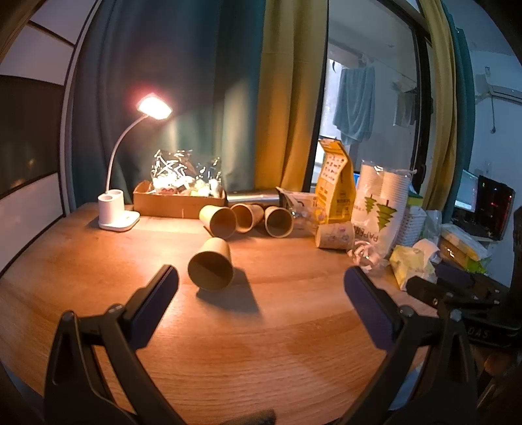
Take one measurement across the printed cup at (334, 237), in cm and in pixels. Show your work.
True size ≈ 6.3 cm
Edges: (334, 223), (334, 250)
Size in pixels = 250 - 223 = 27 px
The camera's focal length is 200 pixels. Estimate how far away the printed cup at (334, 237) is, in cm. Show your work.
Distance from the camera = focal length * true size / size in pixels = 200 * 6.3 / 27 = 46.7 cm
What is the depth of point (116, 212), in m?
0.40
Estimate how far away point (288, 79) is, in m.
0.47
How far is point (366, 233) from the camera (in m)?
0.44
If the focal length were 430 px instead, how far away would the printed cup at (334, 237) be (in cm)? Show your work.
Distance from the camera = focal length * true size / size in pixels = 430 * 6.3 / 27 = 100.3 cm
